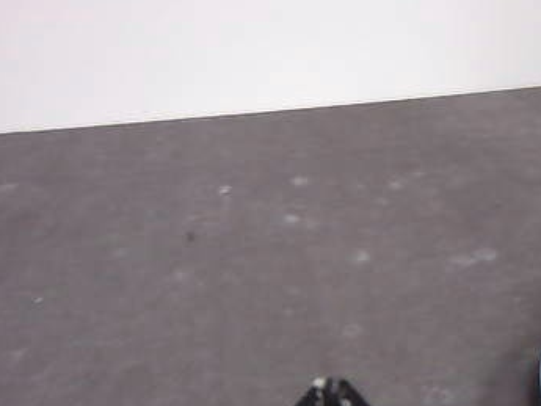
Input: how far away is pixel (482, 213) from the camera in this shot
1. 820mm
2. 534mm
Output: 2
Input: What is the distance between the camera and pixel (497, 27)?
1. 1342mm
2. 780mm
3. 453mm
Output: 2
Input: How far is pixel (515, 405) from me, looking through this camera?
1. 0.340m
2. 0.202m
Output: 1
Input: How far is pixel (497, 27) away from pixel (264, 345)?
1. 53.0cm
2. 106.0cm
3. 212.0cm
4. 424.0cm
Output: 1
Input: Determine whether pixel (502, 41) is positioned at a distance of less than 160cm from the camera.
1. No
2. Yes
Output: 2
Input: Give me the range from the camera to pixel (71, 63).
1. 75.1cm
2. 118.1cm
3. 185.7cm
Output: 1
